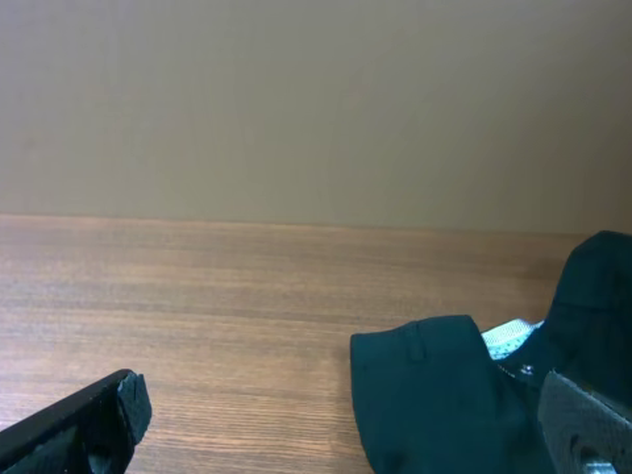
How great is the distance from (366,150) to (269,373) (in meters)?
0.330

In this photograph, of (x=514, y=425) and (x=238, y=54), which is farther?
(x=238, y=54)

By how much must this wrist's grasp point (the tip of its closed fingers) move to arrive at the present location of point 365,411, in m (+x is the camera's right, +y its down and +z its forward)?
(0.028, 0.086, 0.199)

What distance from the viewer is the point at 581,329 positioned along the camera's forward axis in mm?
362

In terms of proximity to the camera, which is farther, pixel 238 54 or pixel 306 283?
pixel 238 54

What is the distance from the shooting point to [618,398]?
294 mm

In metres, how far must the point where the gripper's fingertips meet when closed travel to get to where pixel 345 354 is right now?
0.294

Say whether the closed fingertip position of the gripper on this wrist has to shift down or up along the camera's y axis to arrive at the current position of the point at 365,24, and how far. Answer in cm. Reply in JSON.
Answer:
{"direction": "up", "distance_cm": 28.5}

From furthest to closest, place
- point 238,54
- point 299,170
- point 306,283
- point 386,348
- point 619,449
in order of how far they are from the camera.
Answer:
1. point 299,170
2. point 238,54
3. point 306,283
4. point 386,348
5. point 619,449

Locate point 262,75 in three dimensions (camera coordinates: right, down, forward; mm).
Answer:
(-65, -202, 538)

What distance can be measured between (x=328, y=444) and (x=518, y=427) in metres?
0.128

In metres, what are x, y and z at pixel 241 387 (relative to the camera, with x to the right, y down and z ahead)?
(-0.059, 0.121, 0.348)

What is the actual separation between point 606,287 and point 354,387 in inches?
9.53

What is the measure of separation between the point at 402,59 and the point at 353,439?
0.423m

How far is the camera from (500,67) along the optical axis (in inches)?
19.80

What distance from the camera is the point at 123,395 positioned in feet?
0.291

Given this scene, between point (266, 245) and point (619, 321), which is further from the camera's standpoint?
point (266, 245)

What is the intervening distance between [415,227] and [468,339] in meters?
0.322

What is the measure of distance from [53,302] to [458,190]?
0.507 metres

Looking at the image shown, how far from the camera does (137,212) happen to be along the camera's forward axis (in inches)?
25.68

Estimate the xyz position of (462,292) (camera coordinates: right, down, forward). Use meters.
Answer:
(0.165, 0.063, 0.468)

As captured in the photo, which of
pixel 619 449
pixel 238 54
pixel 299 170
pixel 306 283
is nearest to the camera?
pixel 619 449

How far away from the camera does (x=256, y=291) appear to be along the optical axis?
1.557 feet

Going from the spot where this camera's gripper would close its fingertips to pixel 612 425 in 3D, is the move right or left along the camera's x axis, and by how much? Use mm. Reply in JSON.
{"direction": "right", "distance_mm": 44}

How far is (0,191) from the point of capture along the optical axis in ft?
2.152

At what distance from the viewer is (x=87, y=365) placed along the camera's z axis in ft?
1.226

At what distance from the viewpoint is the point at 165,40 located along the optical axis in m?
0.529
